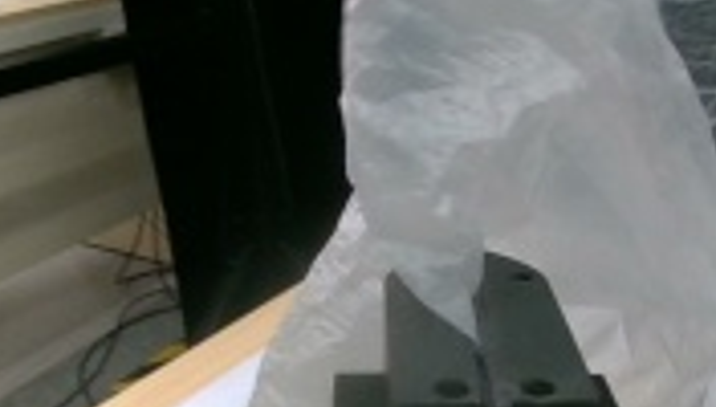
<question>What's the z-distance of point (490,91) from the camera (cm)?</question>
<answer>11.7 cm</answer>
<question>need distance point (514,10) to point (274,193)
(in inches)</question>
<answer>62.2 in</answer>
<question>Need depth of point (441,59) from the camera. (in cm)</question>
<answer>11.7 cm</answer>
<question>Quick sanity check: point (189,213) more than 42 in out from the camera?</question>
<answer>yes</answer>
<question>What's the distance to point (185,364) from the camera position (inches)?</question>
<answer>25.0 in</answer>
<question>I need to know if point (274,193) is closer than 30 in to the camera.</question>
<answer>no</answer>
